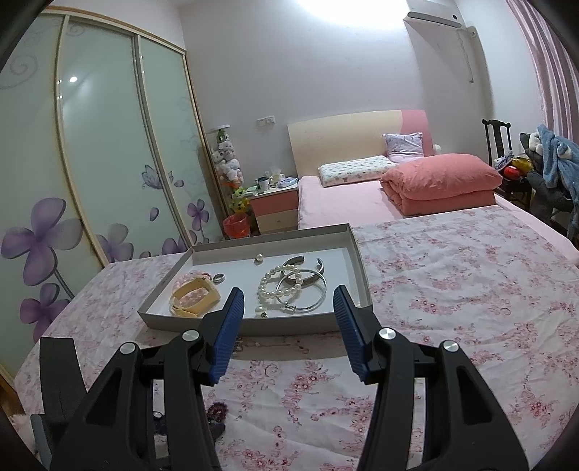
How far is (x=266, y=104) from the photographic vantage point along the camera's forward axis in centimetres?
191.7

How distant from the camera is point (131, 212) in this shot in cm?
110.8

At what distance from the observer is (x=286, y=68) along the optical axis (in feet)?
5.698

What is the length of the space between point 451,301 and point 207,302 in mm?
324

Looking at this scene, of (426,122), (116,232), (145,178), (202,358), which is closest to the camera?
(202,358)

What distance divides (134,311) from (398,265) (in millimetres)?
458

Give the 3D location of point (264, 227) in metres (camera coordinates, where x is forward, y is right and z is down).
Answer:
(2.117, -0.235, -0.077)

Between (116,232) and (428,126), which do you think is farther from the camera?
(428,126)

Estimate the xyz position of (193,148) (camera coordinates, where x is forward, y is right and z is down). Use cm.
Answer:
(188.5, -91.0, -82.7)

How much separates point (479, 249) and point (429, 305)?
16.3cm

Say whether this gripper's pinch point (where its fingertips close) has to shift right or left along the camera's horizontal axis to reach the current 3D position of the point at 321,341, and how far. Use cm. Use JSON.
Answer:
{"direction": "right", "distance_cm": 3.3}

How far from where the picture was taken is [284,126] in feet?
6.577

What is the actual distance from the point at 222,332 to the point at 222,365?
1.4cm

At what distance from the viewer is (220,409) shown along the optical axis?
0.159 meters

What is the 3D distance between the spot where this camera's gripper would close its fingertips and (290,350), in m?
0.122

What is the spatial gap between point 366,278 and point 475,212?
36.1cm

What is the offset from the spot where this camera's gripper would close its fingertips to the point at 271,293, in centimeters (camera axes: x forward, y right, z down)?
(17.2, -2.6, 4.4)

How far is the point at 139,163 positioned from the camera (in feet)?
3.898

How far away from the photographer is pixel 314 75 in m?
1.752

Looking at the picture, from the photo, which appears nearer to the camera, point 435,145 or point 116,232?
point 116,232

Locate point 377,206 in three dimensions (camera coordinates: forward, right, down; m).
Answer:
(1.246, 0.524, -0.170)

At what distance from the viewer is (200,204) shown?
1.912m

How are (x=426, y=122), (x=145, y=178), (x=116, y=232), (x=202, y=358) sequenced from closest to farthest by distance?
(x=202, y=358) < (x=116, y=232) < (x=145, y=178) < (x=426, y=122)

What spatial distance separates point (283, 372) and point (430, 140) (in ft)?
7.994

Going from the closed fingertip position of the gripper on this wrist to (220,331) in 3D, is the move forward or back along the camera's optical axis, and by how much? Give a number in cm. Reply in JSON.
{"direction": "back", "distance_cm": 4.8}

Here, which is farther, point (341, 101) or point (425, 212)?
point (341, 101)

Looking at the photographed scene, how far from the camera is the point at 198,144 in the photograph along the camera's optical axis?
1.969 metres
